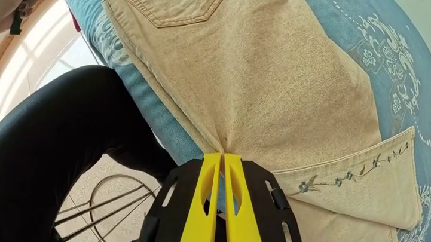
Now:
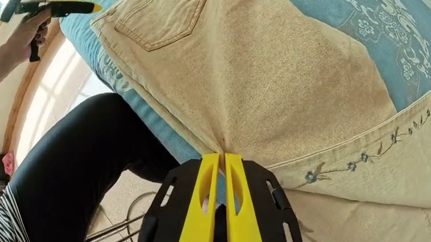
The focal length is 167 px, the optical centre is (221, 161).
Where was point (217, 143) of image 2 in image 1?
[219, 141]
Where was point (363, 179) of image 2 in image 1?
[346, 195]
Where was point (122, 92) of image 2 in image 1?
[117, 66]
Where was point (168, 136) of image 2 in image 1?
[165, 123]
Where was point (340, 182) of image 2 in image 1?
[327, 195]
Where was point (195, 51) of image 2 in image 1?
[208, 40]
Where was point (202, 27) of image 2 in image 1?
[220, 17]
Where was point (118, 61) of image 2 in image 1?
[120, 32]
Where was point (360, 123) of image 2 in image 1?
[351, 145]
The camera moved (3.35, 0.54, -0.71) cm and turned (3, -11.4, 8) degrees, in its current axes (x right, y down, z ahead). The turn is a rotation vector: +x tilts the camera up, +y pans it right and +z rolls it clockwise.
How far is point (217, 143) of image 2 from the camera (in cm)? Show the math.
Same point in image 1: (219, 141)
Lens distortion: small
With the camera's turn undone = (219, 141) rotated by (-3, 11.4, -8) degrees = (250, 148)
Parallax in x = 250 - 217 = 33 px
Pixels from centre = 250 - 221 = 29 px
Depth = (focal length * move right - pixels from centre * move ahead) / parallax = (167 * 3.35 - 29 * (-0.71)) / 33 = (559.45 - (-20.59)) / 33 = 580.04 / 33 = 17.6 cm
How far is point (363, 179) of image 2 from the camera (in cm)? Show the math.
Same point in image 1: (346, 195)
Lens distortion: too large to triangulate
Estimated depth: about 13.7 cm
